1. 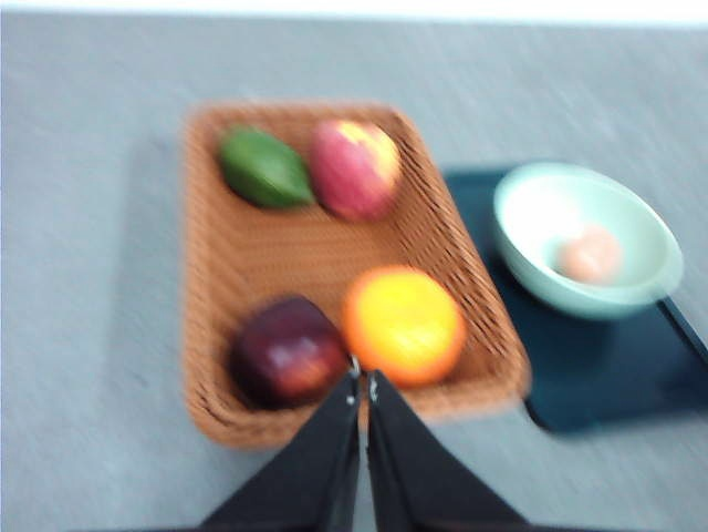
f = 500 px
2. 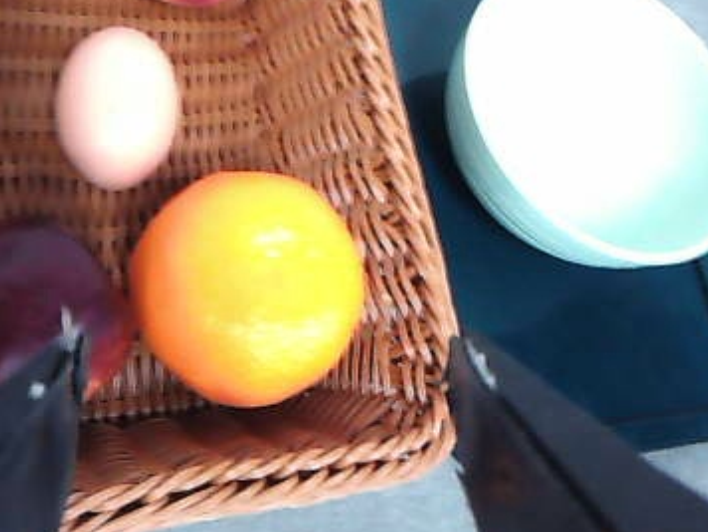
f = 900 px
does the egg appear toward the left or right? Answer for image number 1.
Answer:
Right.
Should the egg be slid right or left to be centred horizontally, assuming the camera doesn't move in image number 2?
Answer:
Right.
